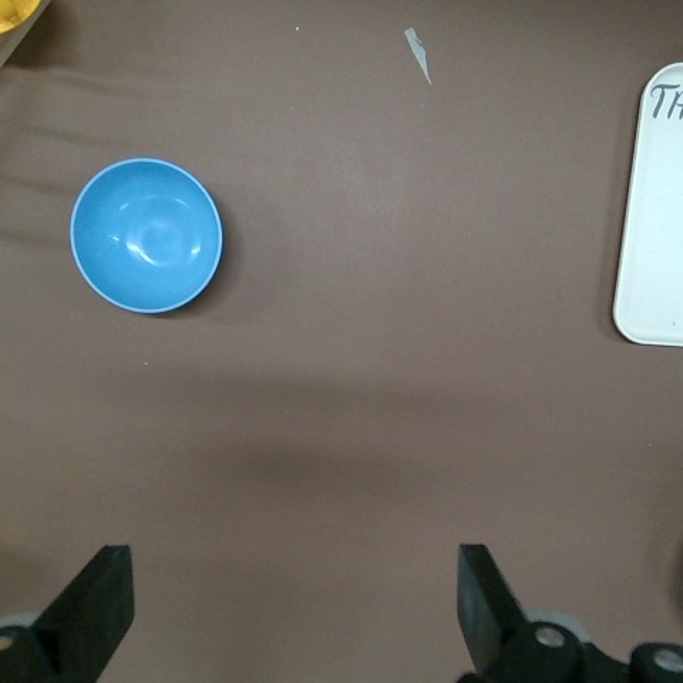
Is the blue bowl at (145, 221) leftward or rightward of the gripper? left
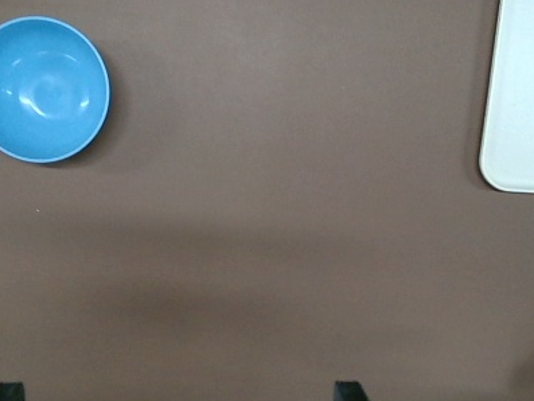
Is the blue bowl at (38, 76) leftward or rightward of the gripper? left
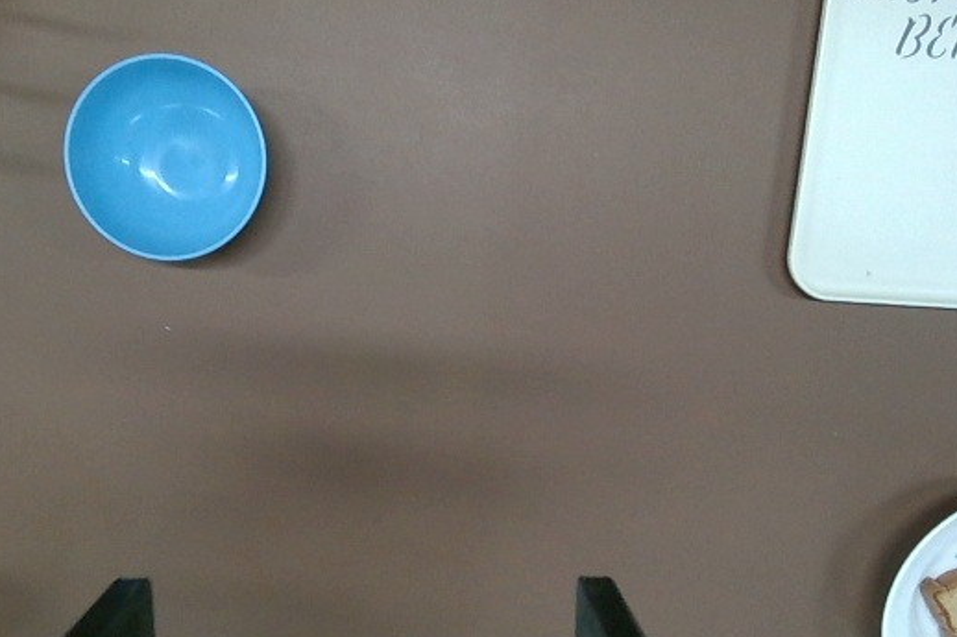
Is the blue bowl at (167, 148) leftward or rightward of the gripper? left
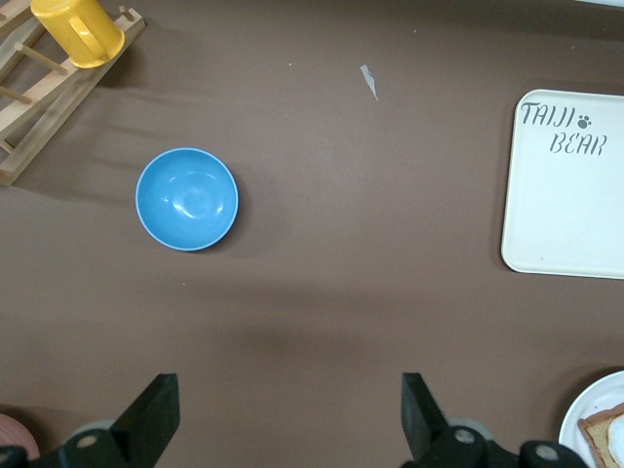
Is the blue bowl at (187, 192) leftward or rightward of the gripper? left
